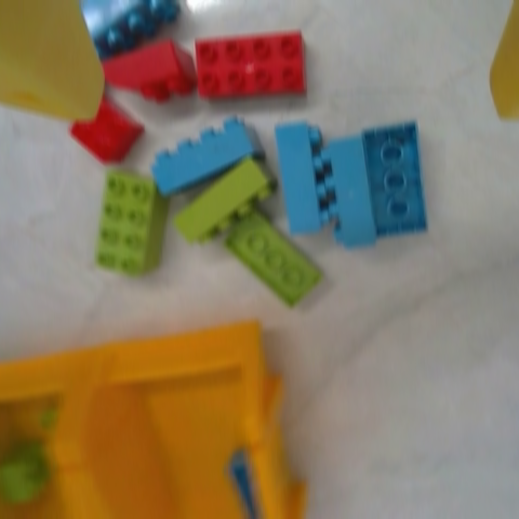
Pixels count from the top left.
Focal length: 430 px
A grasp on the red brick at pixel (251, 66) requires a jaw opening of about 3cm.
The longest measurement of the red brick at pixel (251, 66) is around 6cm.
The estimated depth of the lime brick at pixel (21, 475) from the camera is 32cm.
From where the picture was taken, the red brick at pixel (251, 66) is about 25cm away.
